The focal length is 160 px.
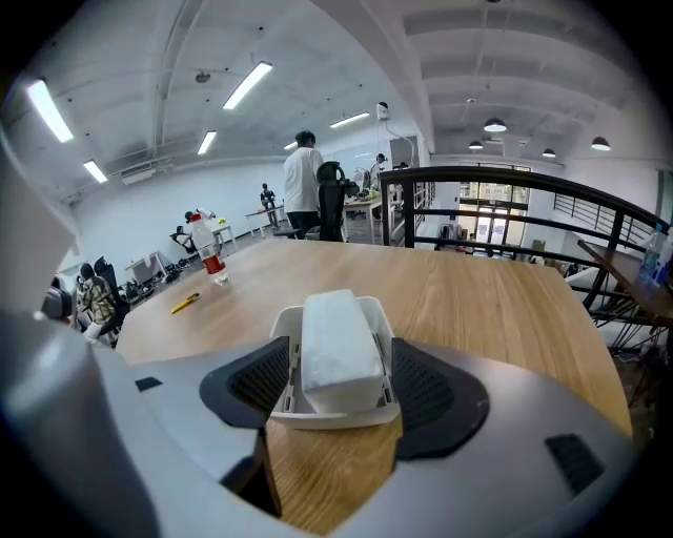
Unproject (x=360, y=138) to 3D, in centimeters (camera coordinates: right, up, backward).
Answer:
(71.5, 390.5, -409.9)

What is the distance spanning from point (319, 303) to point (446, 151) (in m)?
6.314

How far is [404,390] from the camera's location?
0.215 feet

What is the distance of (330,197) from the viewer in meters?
1.021

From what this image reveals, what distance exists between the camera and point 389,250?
0.452m

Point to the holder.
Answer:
(334, 417)

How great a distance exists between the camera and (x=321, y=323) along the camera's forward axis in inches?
4.95

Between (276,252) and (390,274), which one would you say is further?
(276,252)

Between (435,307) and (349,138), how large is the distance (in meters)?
5.698

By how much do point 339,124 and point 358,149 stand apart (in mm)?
1037

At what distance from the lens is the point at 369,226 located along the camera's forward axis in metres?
1.659

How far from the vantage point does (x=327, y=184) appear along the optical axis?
96.7 centimetres

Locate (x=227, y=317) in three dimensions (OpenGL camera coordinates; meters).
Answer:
(-0.228, -0.111, -0.286)

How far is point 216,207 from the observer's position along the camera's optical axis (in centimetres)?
394.8

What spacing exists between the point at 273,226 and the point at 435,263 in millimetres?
5398

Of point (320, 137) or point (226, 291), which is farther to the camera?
point (320, 137)

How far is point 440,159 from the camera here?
4.103 m

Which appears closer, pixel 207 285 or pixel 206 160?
pixel 207 285
